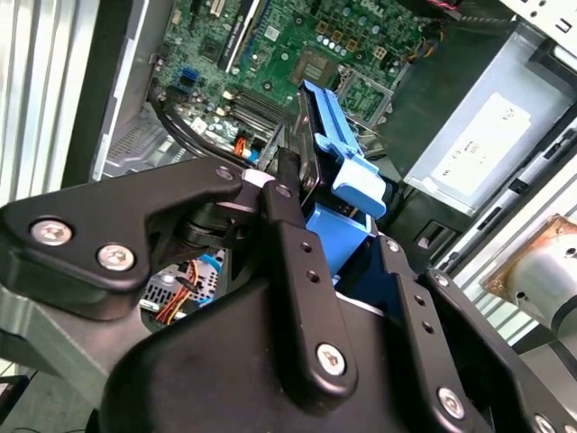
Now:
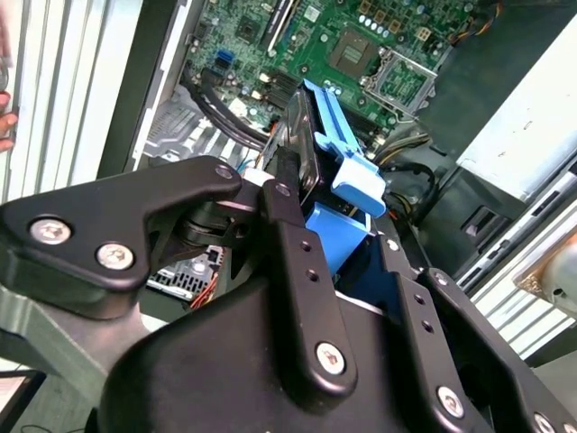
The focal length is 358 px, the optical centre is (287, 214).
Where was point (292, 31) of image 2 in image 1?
[253, 50]
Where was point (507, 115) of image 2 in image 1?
[448, 136]
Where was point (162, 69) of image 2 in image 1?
[116, 97]
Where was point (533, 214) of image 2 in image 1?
[478, 228]
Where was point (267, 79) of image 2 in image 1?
[230, 97]
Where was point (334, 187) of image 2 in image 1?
moved
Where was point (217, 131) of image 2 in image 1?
[181, 148]
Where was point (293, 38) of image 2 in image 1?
[254, 57]
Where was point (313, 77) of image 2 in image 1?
[276, 93]
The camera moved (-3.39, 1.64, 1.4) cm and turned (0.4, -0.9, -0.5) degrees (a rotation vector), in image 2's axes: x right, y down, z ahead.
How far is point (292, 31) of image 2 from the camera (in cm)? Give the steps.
Match in image 1: (253, 50)
Lens distortion: small
With the camera's turn undone = (253, 50) rotated by (-0.4, 0.9, 0.5) degrees = (260, 53)
Shift in x = 260 - 292 = -32 px
Pixels from centre = 260 - 287 = -27 px
Depth = (focal length * move right - pixels from centre * move ahead) / shift = (358 * (-3.39) - (-27) * 1.4) / (-32) = (-1213.62 - (-37.8)) / (-32) = -1175.82 / (-32) = 36.7 cm
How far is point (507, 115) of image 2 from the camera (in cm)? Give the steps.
Match in image 1: (448, 136)
Lens distortion: small
With the camera's turn undone = (448, 136) rotated by (-0.4, 0.9, 0.5) degrees = (455, 139)
Shift in x = 455 - 507 = -52 px
Pixels from centre = 455 - 287 = 168 px
Depth = (focal length * move right - pixels from centre * move ahead) / shift = (358 * (-3.39) - 168 * 1.4) / (-52) = (-1213.62 - 235.2) / (-52) = -1448.82 / (-52) = 27.9 cm
